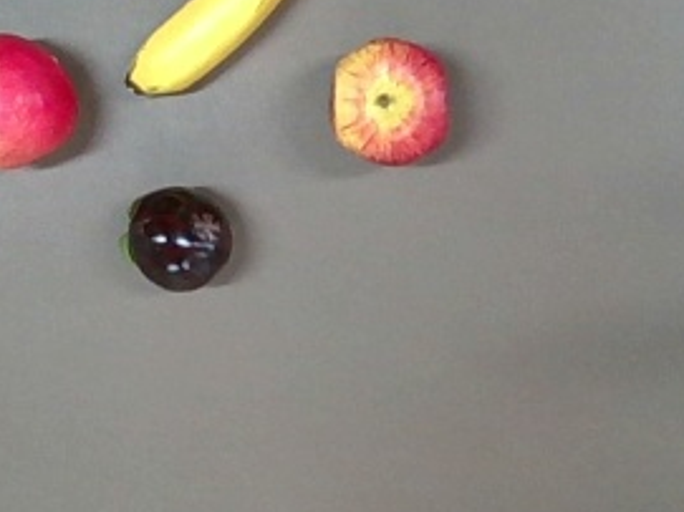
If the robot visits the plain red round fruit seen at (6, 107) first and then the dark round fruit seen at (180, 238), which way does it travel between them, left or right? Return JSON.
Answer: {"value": "right"}
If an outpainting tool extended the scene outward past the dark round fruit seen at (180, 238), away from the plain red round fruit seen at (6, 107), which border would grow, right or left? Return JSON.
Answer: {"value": "right"}
